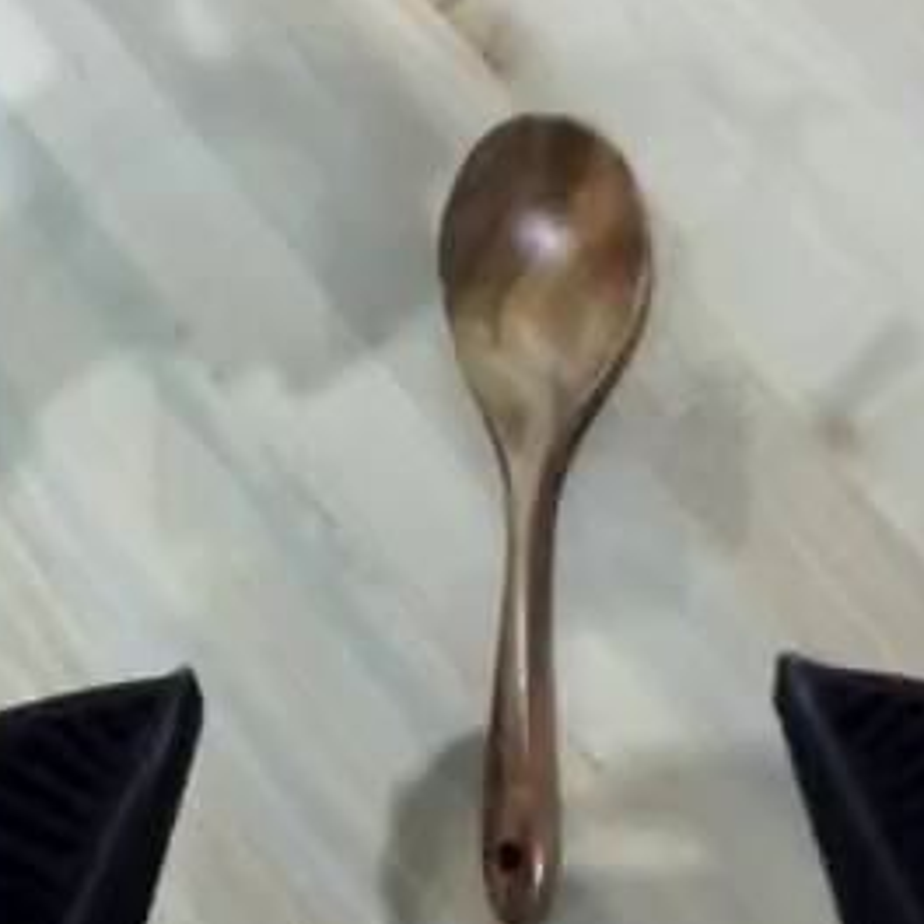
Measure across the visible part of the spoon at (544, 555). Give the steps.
True span ~ 25.4 cm
Edges: (544, 117), (544, 918)
Span in pixels = 918 - 117 = 801 px
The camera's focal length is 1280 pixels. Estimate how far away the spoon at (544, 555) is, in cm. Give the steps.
Depth = focal length * true span / span in pixels = 1280 * 25.4 / 801 = 40.6 cm
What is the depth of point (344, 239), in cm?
44.0
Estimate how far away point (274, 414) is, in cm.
43.8
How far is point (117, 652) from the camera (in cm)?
44.0
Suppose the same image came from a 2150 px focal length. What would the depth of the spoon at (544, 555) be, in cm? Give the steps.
Depth = focal length * true span / span in pixels = 2150 * 25.4 / 801 = 68.2 cm
